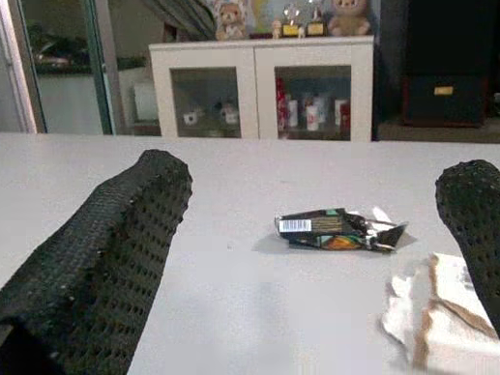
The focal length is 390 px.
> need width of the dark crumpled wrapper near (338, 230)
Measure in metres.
The breadth of the dark crumpled wrapper near (338, 230) is about 0.040 metres.
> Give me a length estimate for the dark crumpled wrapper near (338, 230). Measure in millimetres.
Based on the photo, the length of the dark crumpled wrapper near (338, 230) is estimated at 121 millimetres.
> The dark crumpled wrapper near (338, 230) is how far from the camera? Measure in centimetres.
From where the picture was taken, the dark crumpled wrapper near (338, 230) is about 35.1 centimetres away.
